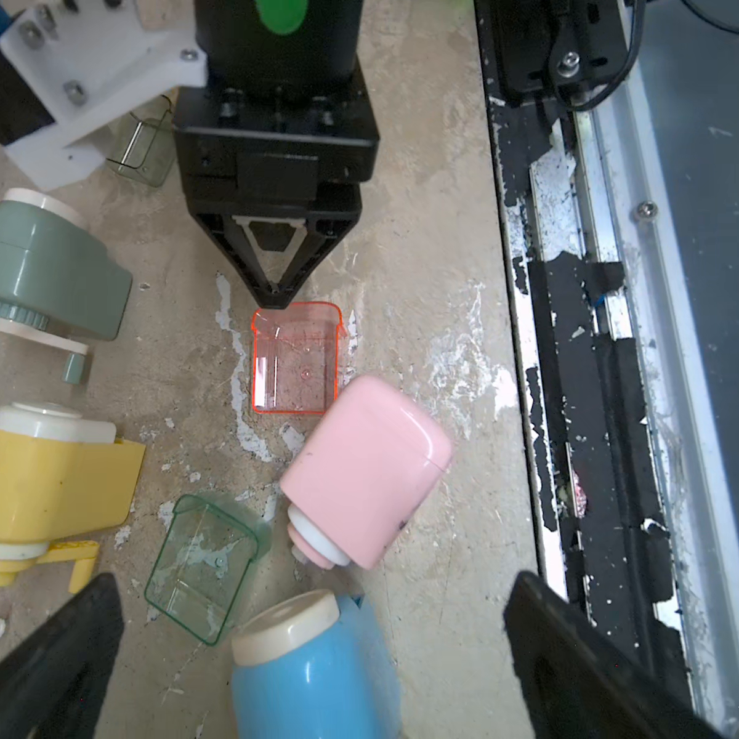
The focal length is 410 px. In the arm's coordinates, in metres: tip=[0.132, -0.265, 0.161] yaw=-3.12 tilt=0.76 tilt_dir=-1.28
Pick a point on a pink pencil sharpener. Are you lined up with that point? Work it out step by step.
Pink pencil sharpener: at (366, 470)
Where the gripper would land if it went straight down: (365, 546)
Gap right in the picture ≈ 0.002 m
Gap up in the picture ≈ 0.028 m
Picture right, in the arm's axes = (cos(yaw), sin(yaw)) = (cos(-3.12), sin(-3.12)) = (-1.000, -0.022)
Picture up, in the arm's axes = (-sin(yaw), cos(yaw)) = (0.022, -1.000)
Move = gap right × picture right + gap up × picture up = 0.002 × (-1.000, -0.022) + 0.028 × (0.022, -1.000) = (-0.001, -0.028) m
New position = tip + move = (0.132, -0.265) + (-0.001, -0.028) = (0.131, -0.293) m
Distance to move = √((-0.001)² + (-0.028)²) = 0.028 m
Lined up (within 0.02 m)? 0.028 ≥ 0.02, so no
